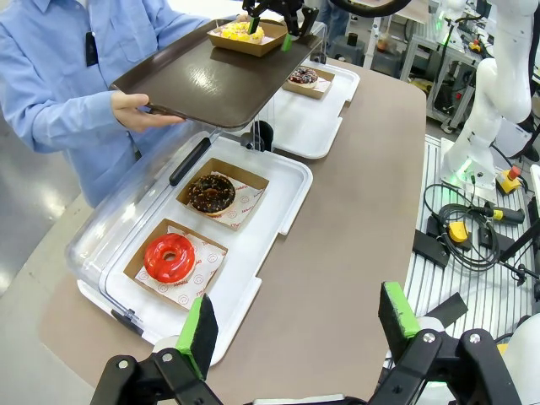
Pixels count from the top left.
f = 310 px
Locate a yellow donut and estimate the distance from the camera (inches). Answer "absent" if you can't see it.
240,32, 22.3 inches

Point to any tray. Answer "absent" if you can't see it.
202,80

